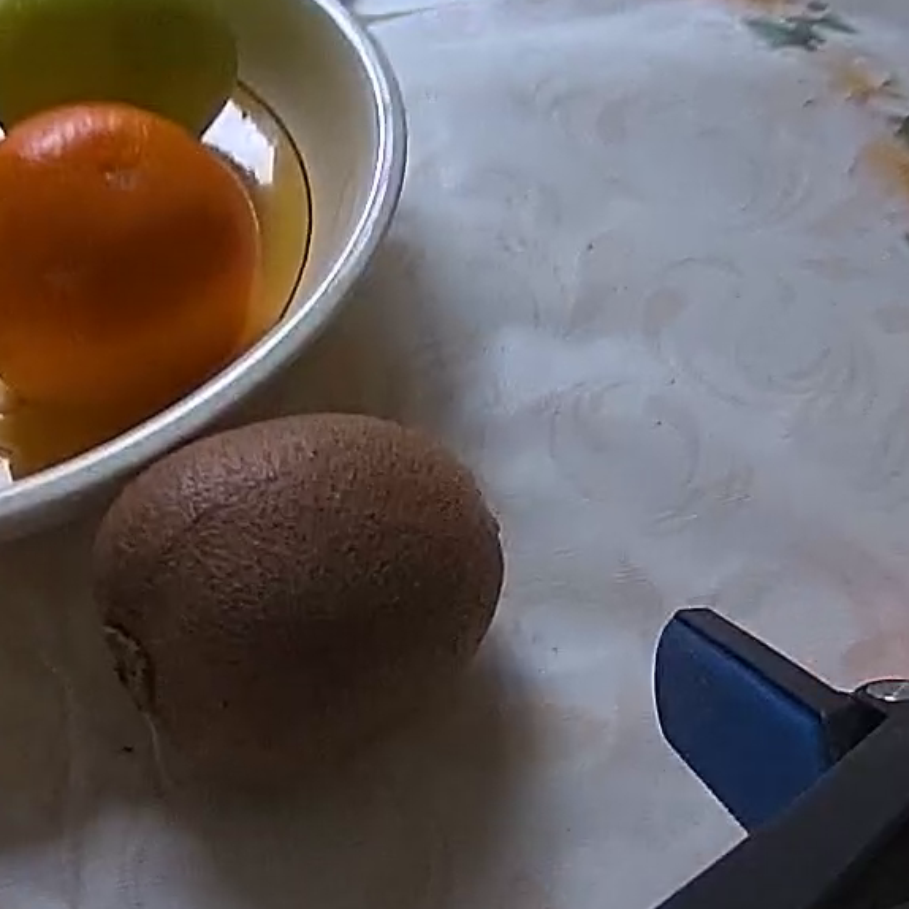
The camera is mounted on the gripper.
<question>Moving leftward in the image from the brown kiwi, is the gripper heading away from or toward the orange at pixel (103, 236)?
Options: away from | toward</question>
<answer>toward</answer>
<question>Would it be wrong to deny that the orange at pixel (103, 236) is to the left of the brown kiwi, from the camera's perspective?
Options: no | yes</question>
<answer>yes</answer>
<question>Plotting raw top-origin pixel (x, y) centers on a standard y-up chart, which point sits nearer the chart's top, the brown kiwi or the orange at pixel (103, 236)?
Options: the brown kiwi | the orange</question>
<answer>the brown kiwi</answer>
